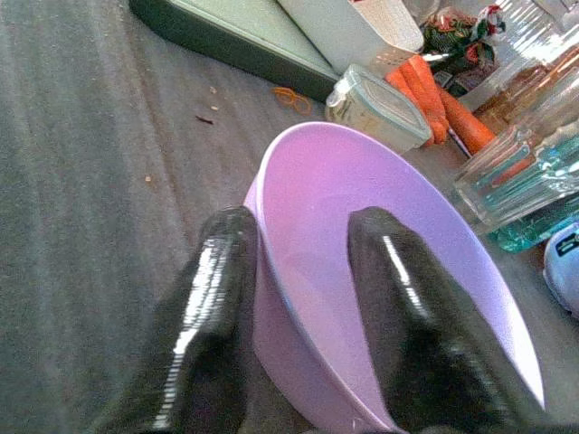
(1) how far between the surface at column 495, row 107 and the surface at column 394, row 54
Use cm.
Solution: 35.4 centimeters
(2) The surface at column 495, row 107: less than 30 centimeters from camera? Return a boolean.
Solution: false
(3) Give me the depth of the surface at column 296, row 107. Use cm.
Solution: 28.1 centimeters
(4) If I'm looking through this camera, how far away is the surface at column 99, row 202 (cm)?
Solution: 13.6 centimeters
